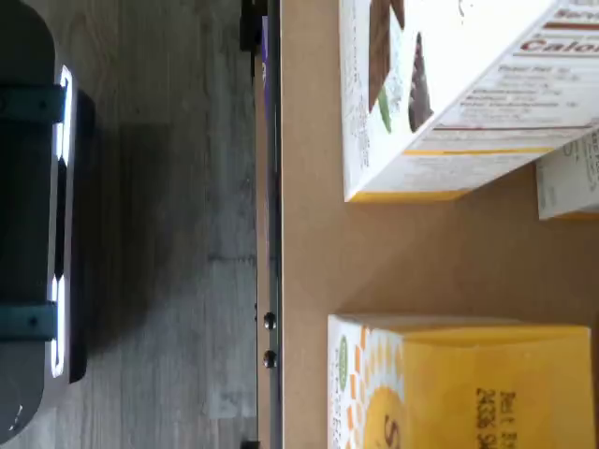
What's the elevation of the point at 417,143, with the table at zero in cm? Measured up from the table, the point at 417,143 is at 10.4 cm.
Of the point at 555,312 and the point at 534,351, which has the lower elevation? Of the point at 555,312 and the point at 534,351, the point at 555,312 is lower.
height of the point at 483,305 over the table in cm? Measured up from the table, the point at 483,305 is at 0.0 cm.
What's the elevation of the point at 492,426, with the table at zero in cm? The point at 492,426 is 13.6 cm above the table.
